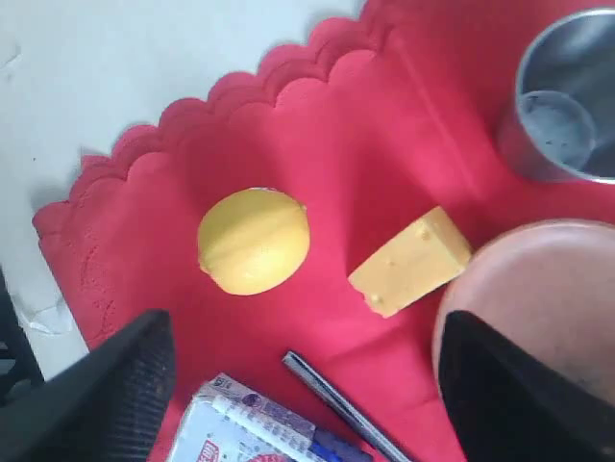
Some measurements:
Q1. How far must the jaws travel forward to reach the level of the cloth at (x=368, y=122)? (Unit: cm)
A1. 19.6

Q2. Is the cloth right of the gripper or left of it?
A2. right

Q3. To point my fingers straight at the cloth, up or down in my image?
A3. up

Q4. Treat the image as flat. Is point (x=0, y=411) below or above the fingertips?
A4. below

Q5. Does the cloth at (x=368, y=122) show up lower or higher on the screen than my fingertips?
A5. higher

